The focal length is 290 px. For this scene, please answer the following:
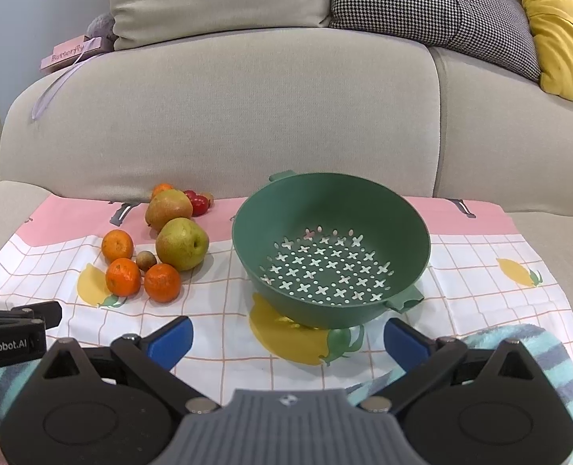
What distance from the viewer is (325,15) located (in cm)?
45.7

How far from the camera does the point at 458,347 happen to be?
0.08m

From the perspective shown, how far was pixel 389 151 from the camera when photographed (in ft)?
1.55

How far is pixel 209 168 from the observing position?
1.570 feet

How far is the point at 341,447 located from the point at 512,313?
1.192 ft

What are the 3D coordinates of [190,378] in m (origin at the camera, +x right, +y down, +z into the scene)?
(-0.093, 0.139, 0.253)

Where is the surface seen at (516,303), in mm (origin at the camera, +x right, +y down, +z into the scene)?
(294, 86, 289)

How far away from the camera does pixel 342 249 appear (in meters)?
0.38

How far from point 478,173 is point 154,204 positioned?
562 mm

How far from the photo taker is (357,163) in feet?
1.57

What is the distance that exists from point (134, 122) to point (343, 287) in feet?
1.42

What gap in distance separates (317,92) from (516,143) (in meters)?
0.42

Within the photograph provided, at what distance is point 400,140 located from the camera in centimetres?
46.5

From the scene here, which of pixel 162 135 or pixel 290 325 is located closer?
pixel 290 325

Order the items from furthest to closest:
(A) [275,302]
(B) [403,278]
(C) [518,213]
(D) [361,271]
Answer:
1. (C) [518,213]
2. (D) [361,271]
3. (B) [403,278]
4. (A) [275,302]

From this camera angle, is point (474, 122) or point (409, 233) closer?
point (409, 233)

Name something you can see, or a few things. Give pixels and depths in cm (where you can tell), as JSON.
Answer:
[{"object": "empty green colander", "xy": [330, 252], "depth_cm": 38.0}, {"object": "red fruit", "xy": [196, 201], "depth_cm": 44.7}, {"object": "striped blanket", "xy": [559, 374]}]

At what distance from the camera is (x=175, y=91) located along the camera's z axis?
1.422 feet
